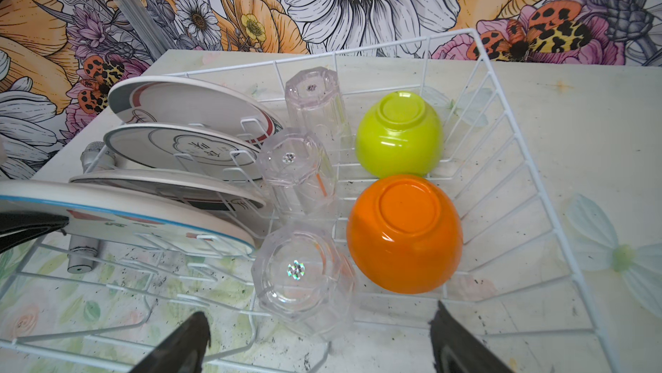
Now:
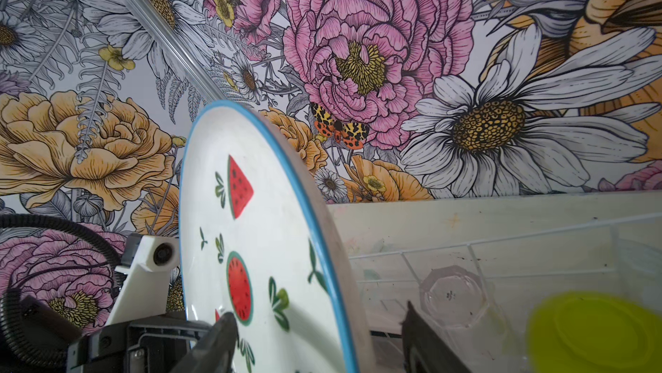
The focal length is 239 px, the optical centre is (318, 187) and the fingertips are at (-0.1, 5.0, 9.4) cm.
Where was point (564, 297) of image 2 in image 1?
[386, 96]
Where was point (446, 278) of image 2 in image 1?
[310, 76]
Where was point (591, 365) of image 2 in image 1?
[388, 124]
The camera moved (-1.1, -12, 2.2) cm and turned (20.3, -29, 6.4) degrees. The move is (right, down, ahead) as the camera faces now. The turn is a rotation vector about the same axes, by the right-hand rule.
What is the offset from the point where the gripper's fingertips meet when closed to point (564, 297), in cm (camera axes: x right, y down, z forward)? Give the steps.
Same point in image 1: (386, 96)
Lens distortion: small, but non-square pixels can throw off triangulation
Depth by eye ≈ 22.3 cm
Right of the camera ≈ 23.1 cm
Down from the camera ≈ 9.5 cm
Offset = (right, down, depth) - fingertips = (23.1, 9.5, 22.3) - (-0.1, 5.0, 9.4) = (23.2, 4.5, 12.9) cm
Between the fingers? no
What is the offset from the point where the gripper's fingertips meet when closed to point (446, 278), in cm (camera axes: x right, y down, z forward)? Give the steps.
Same point in image 1: (310, 76)
Lens distortion: small, but non-square pixels can throw off triangulation
Depth by eye ≈ 26.4 cm
Right of the camera ≈ 14.1 cm
Down from the camera ≈ 9.4 cm
Offset = (right, down, depth) - fingertips = (14.1, 9.4, 26.4) - (-0.1, 5.0, 9.4) = (14.2, 4.4, 17.0) cm
Between the fingers? no
